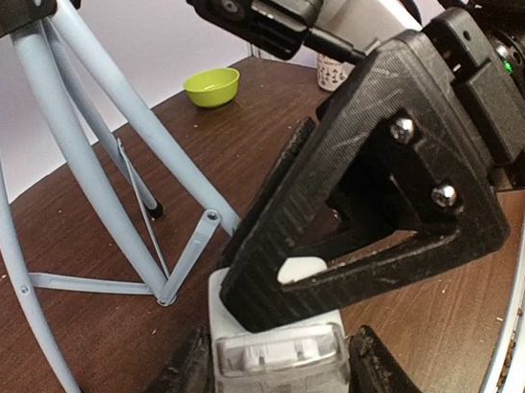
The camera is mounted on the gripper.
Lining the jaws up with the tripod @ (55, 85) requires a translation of 12.2 centimetres left and 7.3 centimetres up.
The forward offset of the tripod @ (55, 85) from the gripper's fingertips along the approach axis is 8.5 centimetres.
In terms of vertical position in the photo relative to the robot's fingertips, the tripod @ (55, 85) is further up.
